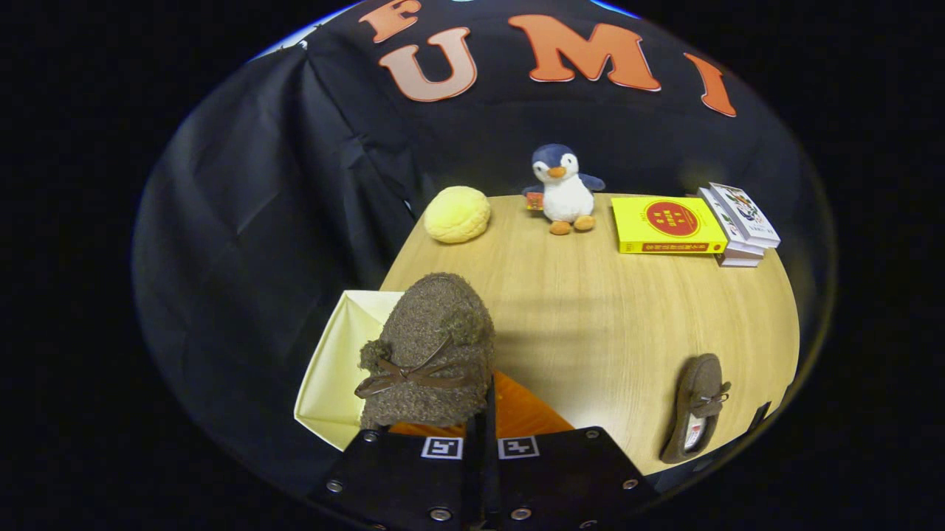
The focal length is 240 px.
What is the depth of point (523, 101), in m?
0.512
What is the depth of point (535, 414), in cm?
9.2
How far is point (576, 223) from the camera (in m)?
0.511
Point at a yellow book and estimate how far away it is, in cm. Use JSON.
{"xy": [664, 223], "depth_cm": 41.4}
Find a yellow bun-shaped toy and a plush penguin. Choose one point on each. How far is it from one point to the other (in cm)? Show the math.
Yellow bun-shaped toy: pixel (458, 214), depth ≈ 54.9 cm
Plush penguin: pixel (565, 189), depth ≈ 48.5 cm
Gap in the image plane ≈ 24.9 cm
Depth gap = 54.9 − 48.5 = 6.4 cm
Distance = √(gap in the image plane² + depth gap²) = √(24.9² + 6.4²) = 25.7 cm
